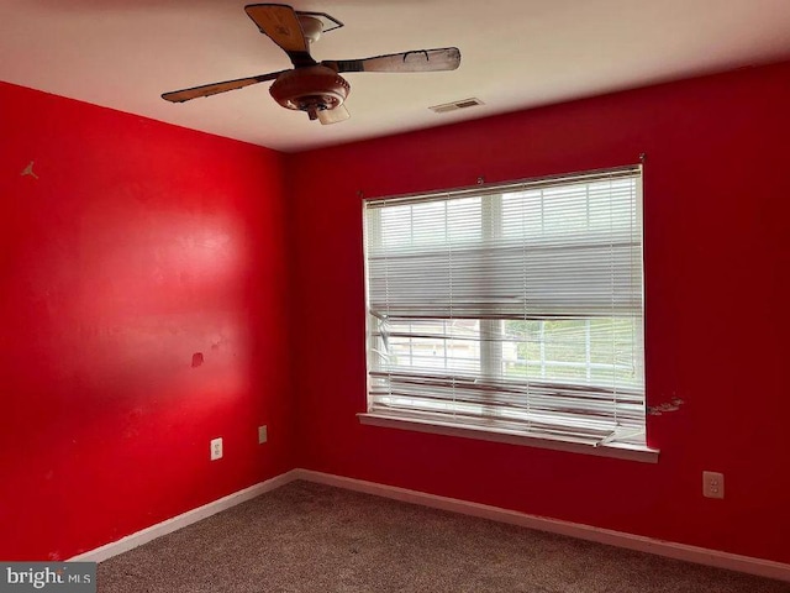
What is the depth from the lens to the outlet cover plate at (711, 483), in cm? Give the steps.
Opposite edges: (713, 471), (713, 498)
Actual size across the line of sight ≈ 12.7 cm
Size in the image = 498 − 471 = 27 px
Focal length ≈ 550 px
Distance from the camera = focal length × actual size ÷ size in the image = 550 × 12.7 ÷ 27 = 258.7 cm
